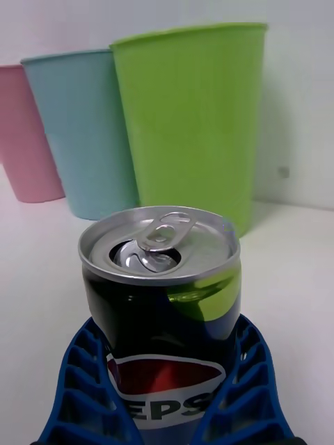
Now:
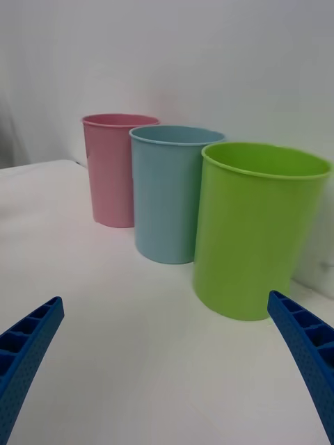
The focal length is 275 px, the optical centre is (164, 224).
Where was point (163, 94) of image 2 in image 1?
[61, 34]
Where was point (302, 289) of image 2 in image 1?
[266, 205]
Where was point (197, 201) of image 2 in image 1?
[124, 130]
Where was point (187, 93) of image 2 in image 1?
[87, 21]
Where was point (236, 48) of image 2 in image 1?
out of view
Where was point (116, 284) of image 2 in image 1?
[50, 252]
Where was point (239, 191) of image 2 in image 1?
[160, 66]
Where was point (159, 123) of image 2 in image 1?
hidden
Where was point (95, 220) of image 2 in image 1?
[20, 202]
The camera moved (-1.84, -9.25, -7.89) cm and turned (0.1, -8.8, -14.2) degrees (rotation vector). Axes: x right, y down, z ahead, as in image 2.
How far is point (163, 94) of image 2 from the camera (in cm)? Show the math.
Same point in image 1: (61, 34)
Lens distortion: too large to triangulate
Depth ≈ 59.0 cm
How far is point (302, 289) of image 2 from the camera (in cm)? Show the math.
Same point in image 1: (266, 205)
Lens distortion: small
Corrected for the turn = (266, 205) rotated by (-0.1, 8.8, 14.2) degrees = (319, 237)
Parallax in y = 237 - 289 = -52 px
Pixels from centre = 237 - 224 = 13 px
Depth = (focal length × move down - pixels from centre × move ahead) / parallax = (275 × (-9.25) - 13 × (-7.89)) / (-52) = (-2543.75 - (-102.57)) / (-52) = -2441.18 / (-52) = 46.9 cm
